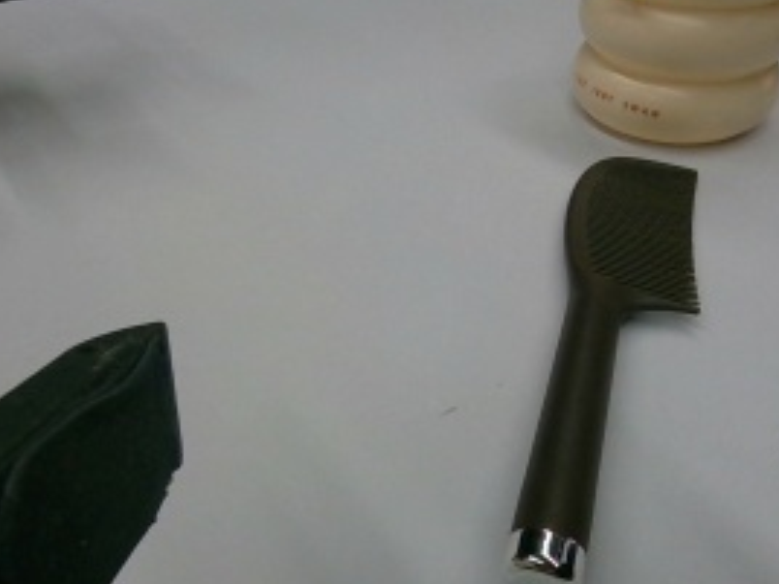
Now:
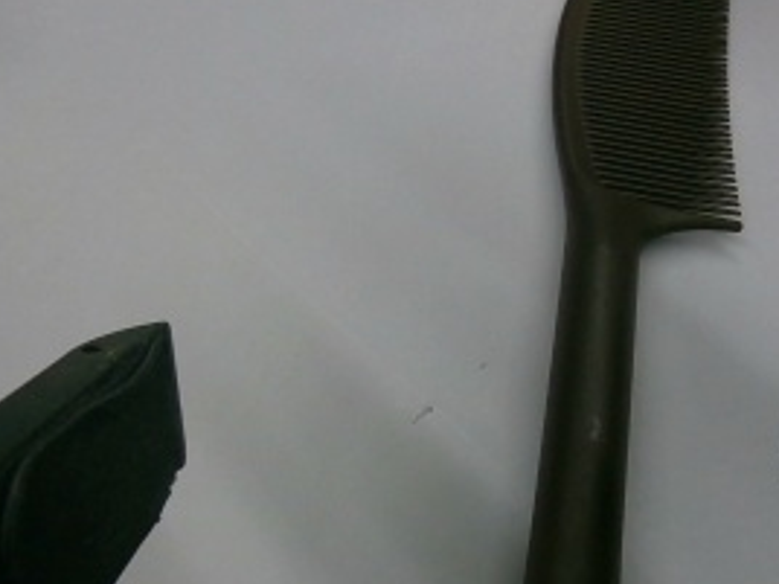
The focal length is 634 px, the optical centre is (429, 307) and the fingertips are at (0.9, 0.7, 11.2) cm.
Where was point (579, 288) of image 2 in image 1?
[573, 329]
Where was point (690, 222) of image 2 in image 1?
[661, 304]
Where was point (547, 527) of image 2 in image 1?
[541, 459]
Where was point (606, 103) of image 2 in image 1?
[604, 231]
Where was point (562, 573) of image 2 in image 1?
[550, 484]
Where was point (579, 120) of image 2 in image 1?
[584, 238]
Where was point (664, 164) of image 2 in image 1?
[643, 269]
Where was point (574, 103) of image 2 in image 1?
[580, 228]
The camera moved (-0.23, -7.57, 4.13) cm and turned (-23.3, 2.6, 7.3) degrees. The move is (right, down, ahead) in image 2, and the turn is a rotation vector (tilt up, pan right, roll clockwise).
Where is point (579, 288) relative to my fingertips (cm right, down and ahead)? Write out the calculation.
In image 1: (573, 329)
Lens distortion: small
Without the rotation = (573, 329) rotated by (23.3, -2.6, -7.3) degrees = (537, 43)
Parallax in y = 43 − 288 = -245 px
Pixels from centre = 43 − 307 = -264 px
Depth = (focal length × move down − pixels from centre × move ahead) ÷ parallax = (634 × (-7.57) − (-264) × 4.13) ÷ (-245) = (-4799.38 − (-1090.32)) ÷ (-245) = -3709.06 ÷ (-245) = 15.1 cm
Right of the camera = (x − centre x) × depth ÷ focal length = (579 − 429) × 15.1 ÷ 634 = 3.6 cm
Down from the camera = (y − centre y) × depth ÷ focal length = (288 − 307) × 15.1 ÷ 634 = -0.5 cm
From the fingertips = (right, down, depth) − fingertips = (3.6, -0.5, 15.1) − (0.9, 0.7, 11.2) = (2.7, -1.2, 3.9) cm
Between the fingers? no
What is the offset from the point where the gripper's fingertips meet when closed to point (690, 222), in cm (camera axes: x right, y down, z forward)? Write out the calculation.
In image 1: (661, 304)
Lens distortion: small
Without the rotation = (661, 304) rotated by (23.3, -2.6, -7.3) degrees = (630, 2)
Parallax in y = 2 − 222 = -220 px
Pixels from centre = 2 − 307 = -305 px
Depth = (focal length × move down − pixels from centre × move ahead) ÷ parallax = (634 × (-7.57) − (-305) × 4.13) ÷ (-220) = (-4799.38 − (-1259.65)) ÷ (-220) = -3539.73 ÷ (-220) = 16.1 cm
Right of the camera = (x − centre x) × depth ÷ focal length = (690 − 429) × 16.1 ÷ 634 = 6.6 cm
Down from the camera = (y − centre y) × depth ÷ focal length = (222 − 307) × 16.1 ÷ 634 = -2.2 cm
From the fingertips = (right, down, depth) − fingertips = (6.6, -2.2, 16.1) − (0.9, 0.7, 11.2) = (5.7, -2.9, 4.9) cm
Between the fingers? no
